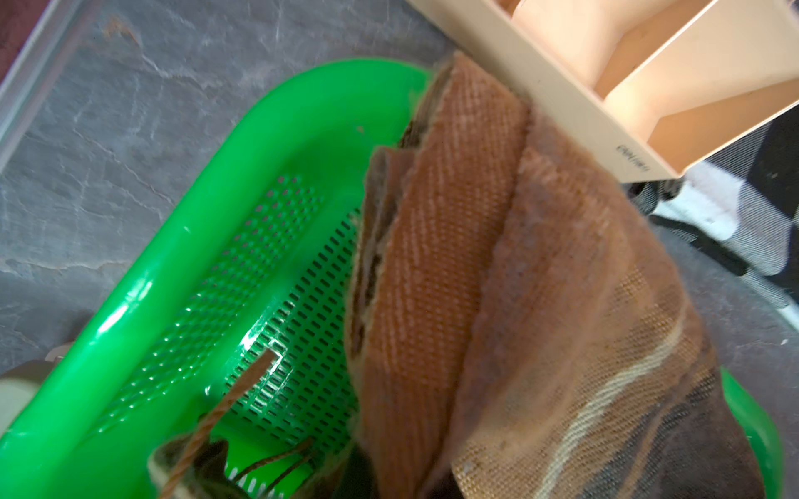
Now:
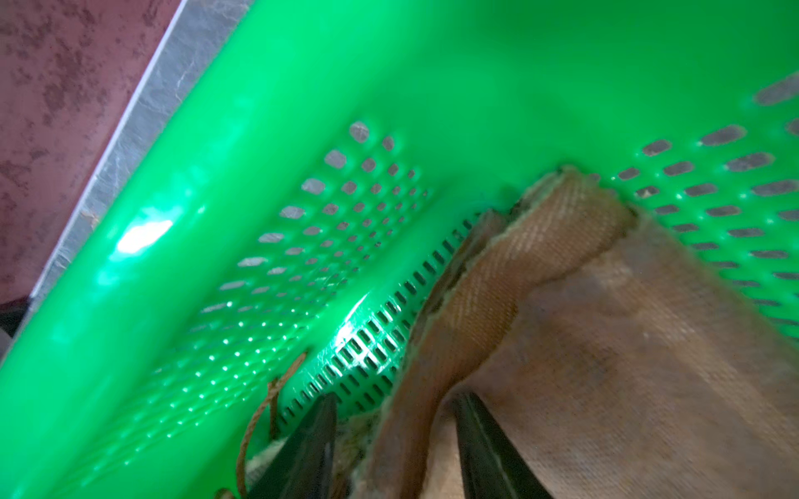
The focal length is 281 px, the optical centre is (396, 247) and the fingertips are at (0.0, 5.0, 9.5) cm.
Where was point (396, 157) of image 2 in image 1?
[299, 185]
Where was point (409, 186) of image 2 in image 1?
[307, 198]
